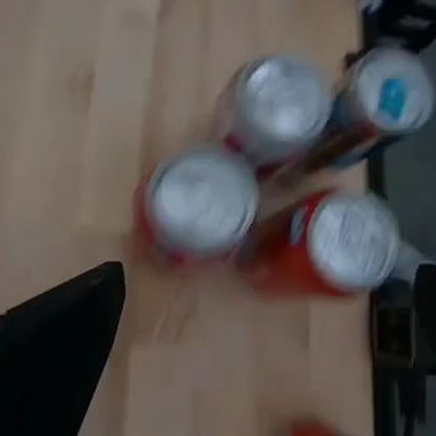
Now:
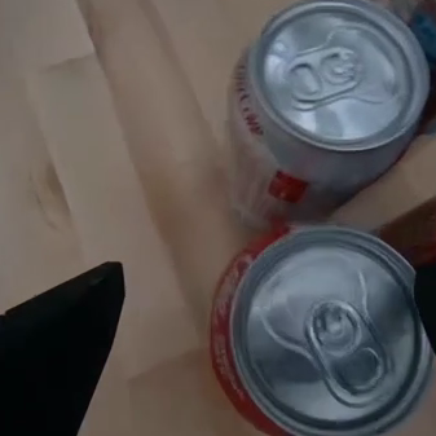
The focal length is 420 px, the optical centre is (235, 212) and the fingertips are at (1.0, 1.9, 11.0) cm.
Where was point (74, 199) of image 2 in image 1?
[96, 103]
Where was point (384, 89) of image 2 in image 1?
[305, 115]
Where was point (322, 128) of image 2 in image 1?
[264, 118]
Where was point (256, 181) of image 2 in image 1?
[218, 135]
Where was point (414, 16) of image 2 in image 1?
[340, 93]
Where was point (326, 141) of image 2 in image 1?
[263, 126]
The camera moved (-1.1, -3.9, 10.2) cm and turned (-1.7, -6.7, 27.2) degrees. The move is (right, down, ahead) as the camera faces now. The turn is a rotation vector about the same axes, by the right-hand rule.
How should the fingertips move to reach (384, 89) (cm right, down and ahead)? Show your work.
Match in image 1: (305, 115)
Lens distortion: small
Without the rotation = (305, 115) rotated by (1.7, 6.7, -27.2) degrees = (298, 67)
Parallax in x = 298 - 384 = -86 px
Pixels from centre = 298 - 235 = 63 px
Depth = (focal length * move right - pixels from centre * move ahead) / parallax = (420 * (-1.1) - 63 * 10.2) / (-86) = (-462 - 642.6) / (-86) = -1104.6 / (-86) = 12.8 cm
Right of the camera = (x - centre x) * depth / focal length = (384 - 235) * 12.8 / 420 = 4.5 cm
Down from the camera = (y - centre y) * depth / focal length = (89 - 212) * 12.8 / 420 = -3.7 cm
From the fingertips = (right, down, depth) - fingertips = (4.5, -3.7, 12.8) - (1.0, 1.9, 11.0) = (3.5, -5.6, 1.8) cm
Between the fingers? no
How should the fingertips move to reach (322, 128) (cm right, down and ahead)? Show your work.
Match in image 1: (264, 118)
Lens distortion: small
Without the rotation = (264, 118) rotated by (1.7, 6.7, -27.2) degrees = (262, 90)
Parallax in x = 262 - 322 = -60 px
Pixels from centre = 262 - 235 = 27 px
Depth = (focal length * move right - pixels from centre * move ahead) / parallax = (420 * (-1.1) - 27 * 10.2) / (-60) = (-462 - 275.4) / (-60) = -737.4 / (-60) = 12.3 cm
Right of the camera = (x - centre x) * depth / focal length = (322 - 235) * 12.3 / 420 = 2.5 cm
Down from the camera = (y - centre y) * depth / focal length = (128 - 212) * 12.3 / 420 = -2.5 cm
From the fingertips = (right, down, depth) - fingertips = (2.5, -2.5, 12.3) - (1.0, 1.9, 11.0) = (1.5, -4.4, 1.3) cm
Between the fingers? no
